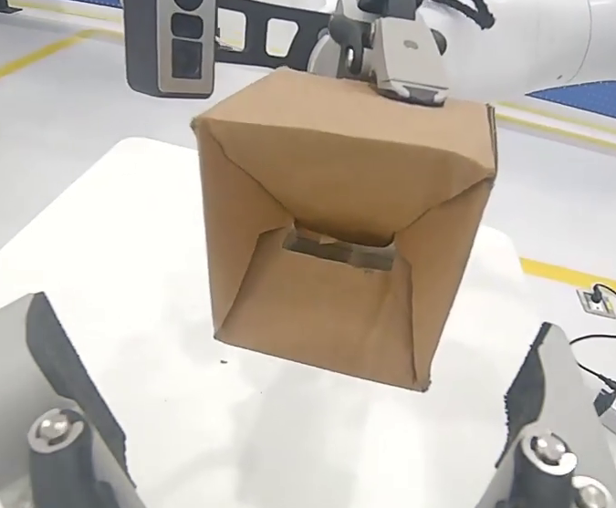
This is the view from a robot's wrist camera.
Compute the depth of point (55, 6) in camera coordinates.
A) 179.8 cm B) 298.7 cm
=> B
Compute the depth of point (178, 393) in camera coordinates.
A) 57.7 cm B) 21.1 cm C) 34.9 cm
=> C
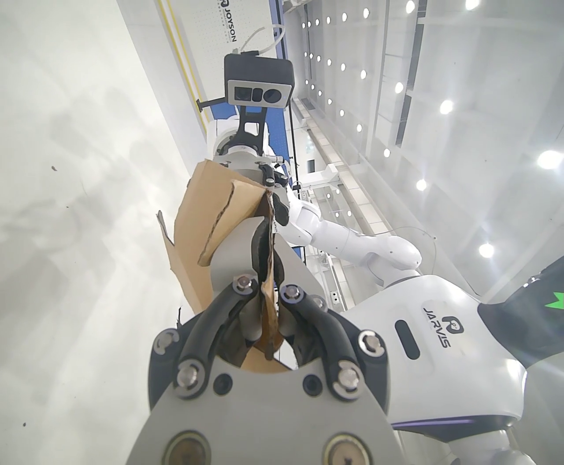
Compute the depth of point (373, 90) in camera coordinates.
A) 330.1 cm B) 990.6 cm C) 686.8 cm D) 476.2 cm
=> D
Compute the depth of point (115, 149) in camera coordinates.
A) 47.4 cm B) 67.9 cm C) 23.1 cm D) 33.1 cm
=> D
